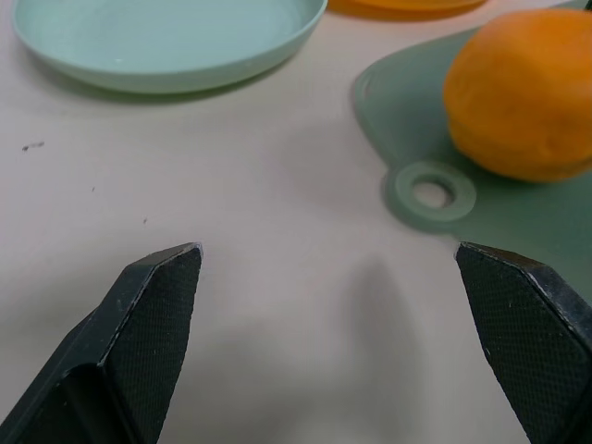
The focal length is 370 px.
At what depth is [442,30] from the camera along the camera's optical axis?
25.1cm

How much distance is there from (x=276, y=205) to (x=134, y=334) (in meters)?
0.10

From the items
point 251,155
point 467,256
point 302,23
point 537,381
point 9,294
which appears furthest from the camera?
point 302,23

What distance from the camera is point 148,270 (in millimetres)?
74

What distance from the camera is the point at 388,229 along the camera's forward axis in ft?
0.49

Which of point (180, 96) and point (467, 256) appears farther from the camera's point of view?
point (180, 96)

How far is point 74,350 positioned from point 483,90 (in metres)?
0.14

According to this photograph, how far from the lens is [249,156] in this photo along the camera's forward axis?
0.575 ft

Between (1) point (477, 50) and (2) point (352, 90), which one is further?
(2) point (352, 90)

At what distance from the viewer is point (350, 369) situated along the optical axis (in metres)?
0.12

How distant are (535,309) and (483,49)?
10.5 cm

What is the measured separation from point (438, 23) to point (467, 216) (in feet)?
0.60

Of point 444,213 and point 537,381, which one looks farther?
point 444,213

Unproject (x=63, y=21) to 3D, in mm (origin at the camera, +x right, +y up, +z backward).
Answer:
(-150, 131, -232)

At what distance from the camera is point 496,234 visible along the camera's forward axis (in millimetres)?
141

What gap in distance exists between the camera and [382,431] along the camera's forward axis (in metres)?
0.10

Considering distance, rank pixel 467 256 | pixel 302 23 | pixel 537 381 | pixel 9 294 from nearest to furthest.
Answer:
pixel 537 381 → pixel 467 256 → pixel 9 294 → pixel 302 23

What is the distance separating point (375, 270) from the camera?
137 mm

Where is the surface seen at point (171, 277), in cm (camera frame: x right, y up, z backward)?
(-2.8, -1.2, -8.1)

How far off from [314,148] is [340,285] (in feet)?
0.24

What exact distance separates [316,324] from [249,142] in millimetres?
98

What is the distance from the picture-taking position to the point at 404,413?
10.6 centimetres

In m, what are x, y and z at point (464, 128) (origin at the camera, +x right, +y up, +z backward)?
(0.067, 0.038, -0.143)
